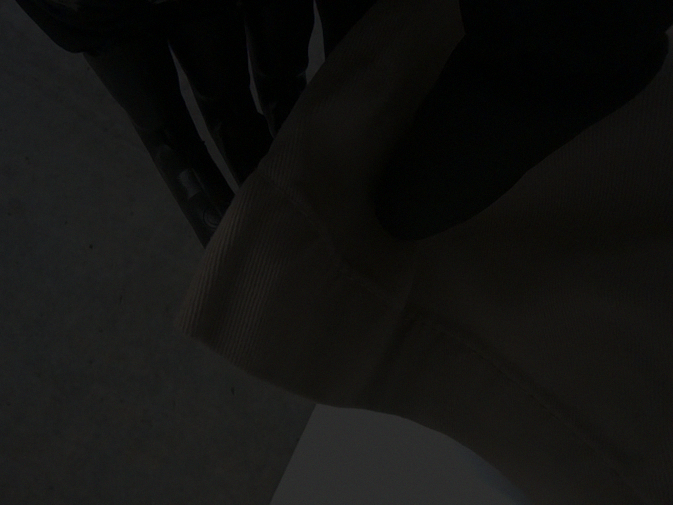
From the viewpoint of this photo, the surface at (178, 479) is 45.6 centimetres away.
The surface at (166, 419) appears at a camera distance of 46.1 centimetres.
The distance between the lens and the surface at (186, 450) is 46.2 centimetres.
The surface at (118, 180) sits 47.8 centimetres from the camera.
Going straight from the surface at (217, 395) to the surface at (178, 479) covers 9.7 centimetres.
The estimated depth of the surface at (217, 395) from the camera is 48.0 centimetres.
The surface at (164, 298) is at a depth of 47.7 centimetres.
